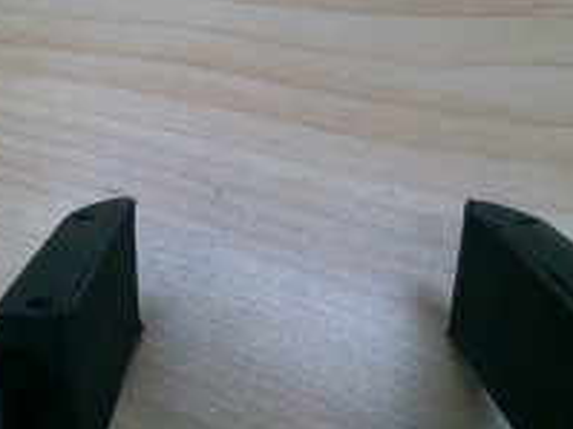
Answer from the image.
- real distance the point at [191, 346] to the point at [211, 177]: 35 millimetres
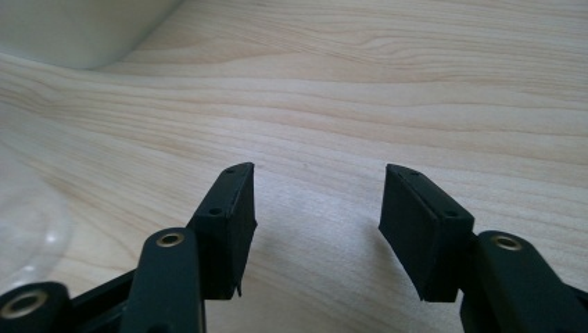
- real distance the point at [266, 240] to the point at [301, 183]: 28 millimetres
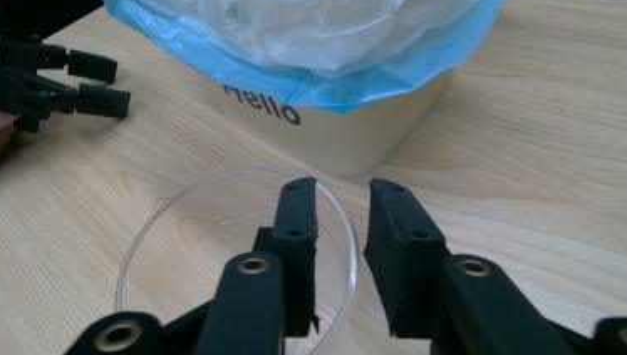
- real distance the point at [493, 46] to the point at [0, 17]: 367 millimetres
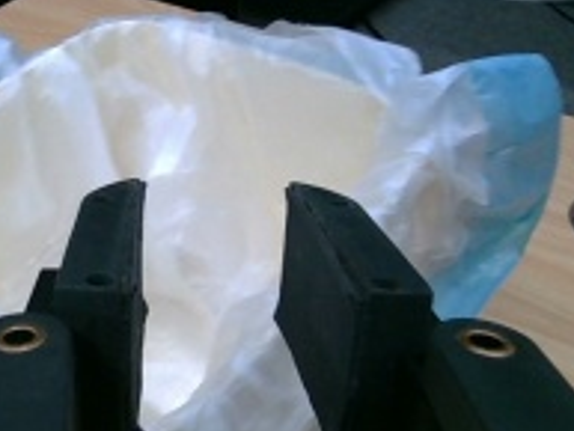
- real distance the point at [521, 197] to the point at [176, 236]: 150 millimetres
